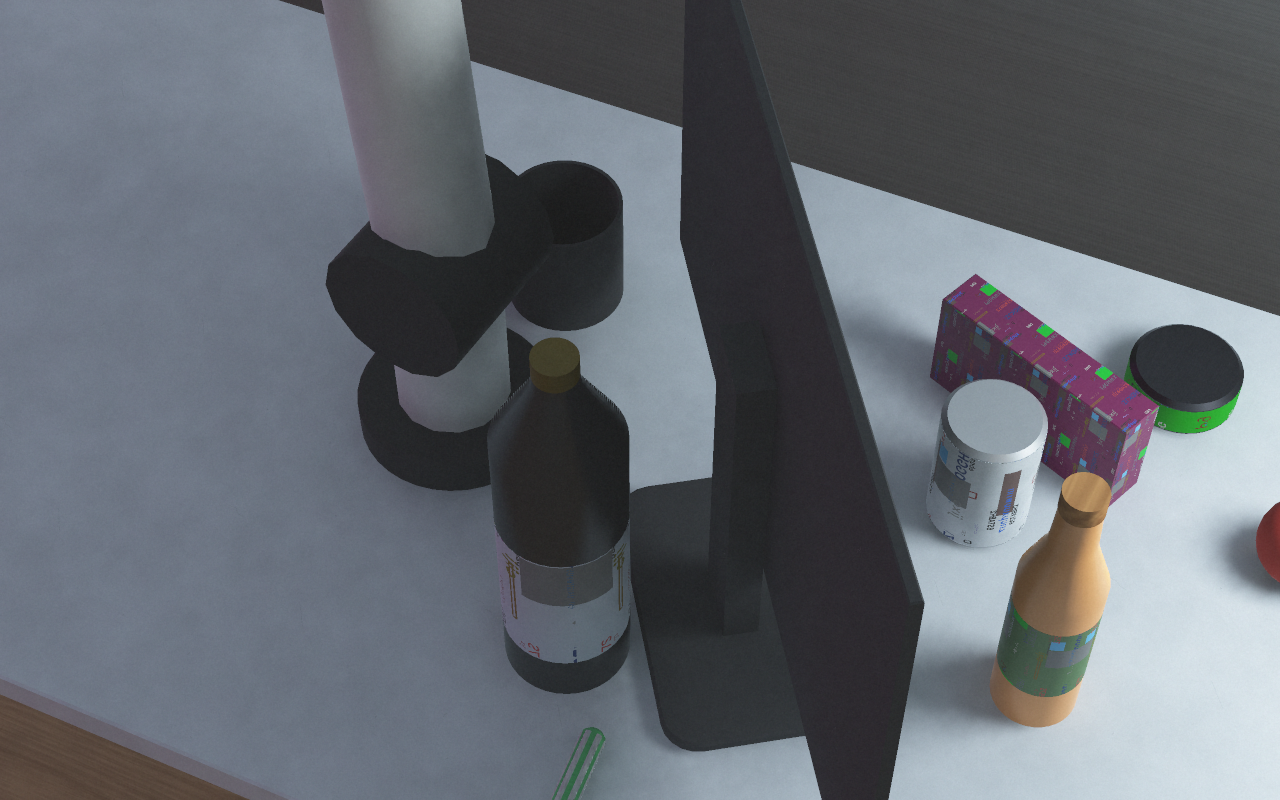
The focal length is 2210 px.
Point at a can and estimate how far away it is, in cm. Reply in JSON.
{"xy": [1186, 376], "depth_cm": 165.2}
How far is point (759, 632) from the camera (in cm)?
154.2
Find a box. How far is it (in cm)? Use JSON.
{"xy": [1052, 372], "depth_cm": 158.0}
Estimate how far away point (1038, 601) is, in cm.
140.0
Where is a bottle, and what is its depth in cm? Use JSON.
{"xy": [562, 524], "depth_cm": 136.4}
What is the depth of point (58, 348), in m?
1.714
